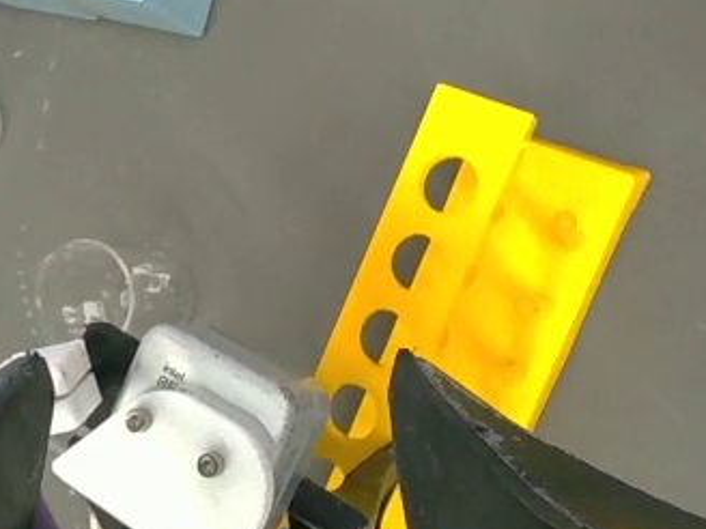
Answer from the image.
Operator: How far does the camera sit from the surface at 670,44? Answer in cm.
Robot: Roughly 39.2 cm.
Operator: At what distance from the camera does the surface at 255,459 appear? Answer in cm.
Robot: Maybe 17.7 cm.
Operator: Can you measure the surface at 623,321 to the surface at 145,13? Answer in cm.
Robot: About 27.7 cm, straight-line.
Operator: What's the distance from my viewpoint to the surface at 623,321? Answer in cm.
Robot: Somewhere near 39.4 cm.
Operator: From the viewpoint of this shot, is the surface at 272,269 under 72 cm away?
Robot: Yes
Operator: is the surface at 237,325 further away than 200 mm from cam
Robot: Yes
